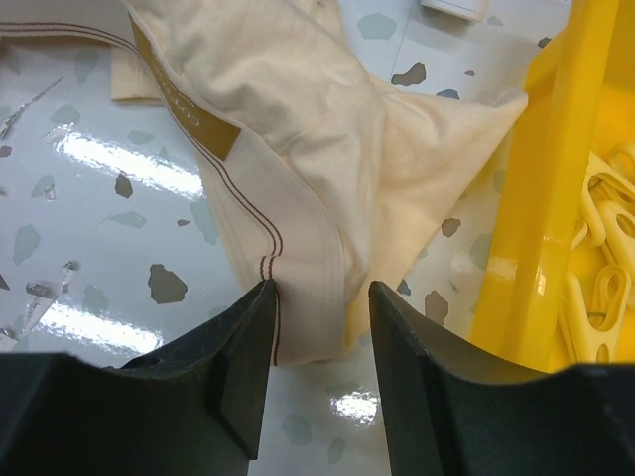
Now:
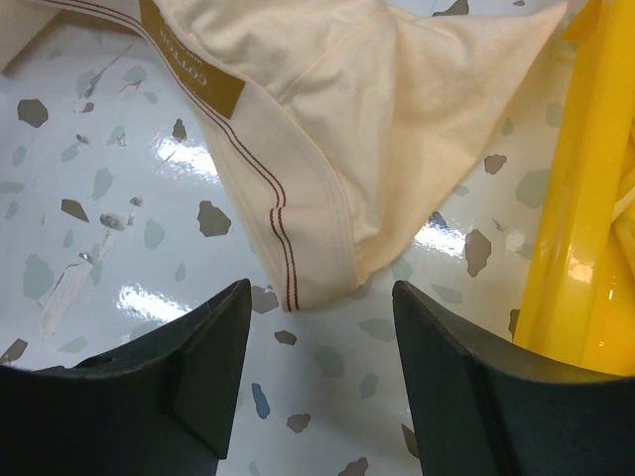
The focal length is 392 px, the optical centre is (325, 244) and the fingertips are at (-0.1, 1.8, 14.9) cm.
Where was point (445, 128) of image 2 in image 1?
[412, 195]
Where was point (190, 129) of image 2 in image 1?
[139, 183]
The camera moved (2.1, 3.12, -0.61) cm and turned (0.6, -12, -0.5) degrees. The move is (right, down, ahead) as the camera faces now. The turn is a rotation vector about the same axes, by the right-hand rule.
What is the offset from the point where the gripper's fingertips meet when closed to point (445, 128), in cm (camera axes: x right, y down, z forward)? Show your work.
In image 1: (412, 195)
Lens distortion: small
With the camera's turn undone = (412, 195) rotated by (-0.6, 12, 0.5) degrees = (504, 197)
Parallax in y = 197 - 128 = 69 px
Pixels from centre = 197 - 244 = -47 px
Depth = (focal length * move down - pixels from centre * move ahead) / parallax = (392 * 3.12 - (-47) * (-0.61)) / 69 = (1223.04 - 28.67) / 69 = 1194.37 / 69 = 17.3 cm
Right of the camera = (x - centre x) * depth / focal length = (445 - 325) * 17.3 / 392 = 5.3 cm
Down from the camera = (y - centre y) * depth / focal length = (128 - 244) * 17.3 / 392 = -5.1 cm
Offset = (right, down, depth) - fingertips = (5.3, -5.1, 17.3) - (-0.1, 1.8, 14.9) = (5.4, -6.9, 2.4) cm
Between the fingers? no
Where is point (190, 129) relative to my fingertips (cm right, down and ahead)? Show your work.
In image 1: (139, 183)
Lens distortion: small
With the camera's turn undone = (139, 183) rotated by (-0.6, 12, 0.5) degrees = (232, 190)
Parallax in y = 190 - 129 = 61 px
Pixels from centre = 190 - 244 = -54 px
Depth = (focal length * move down - pixels from centre * move ahead) / parallax = (392 * 3.12 - (-54) * (-0.61)) / 61 = (1223.04 - 32.94) / 61 = 1190.1 / 61 = 19.5 cm
Right of the camera = (x - centre x) * depth / focal length = (190 - 325) * 19.5 / 392 = -6.7 cm
Down from the camera = (y - centre y) * depth / focal length = (129 - 244) * 19.5 / 392 = -5.7 cm
Offset = (right, down, depth) - fingertips = (-6.7, -5.7, 19.5) - (-0.1, 1.8, 14.9) = (-6.6, -7.5, 4.6) cm
Between the fingers? no
